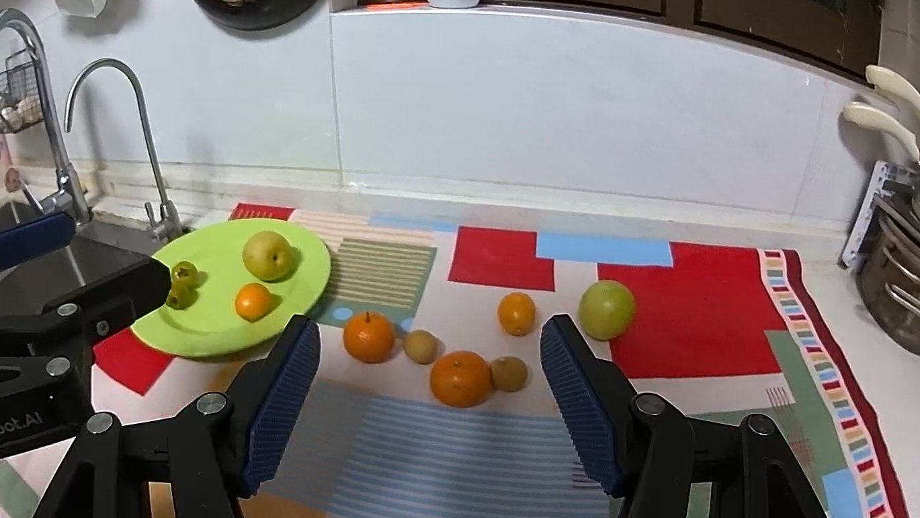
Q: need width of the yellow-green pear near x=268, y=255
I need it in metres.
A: Roughly 0.05 metres.
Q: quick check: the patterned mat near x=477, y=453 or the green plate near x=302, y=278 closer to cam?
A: The patterned mat.
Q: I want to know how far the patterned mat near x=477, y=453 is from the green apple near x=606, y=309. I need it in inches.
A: Roughly 6 inches.
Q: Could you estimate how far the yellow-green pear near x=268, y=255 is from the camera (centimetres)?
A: Roughly 37 centimetres.
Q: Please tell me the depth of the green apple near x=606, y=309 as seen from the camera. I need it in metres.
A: Roughly 0.30 metres.
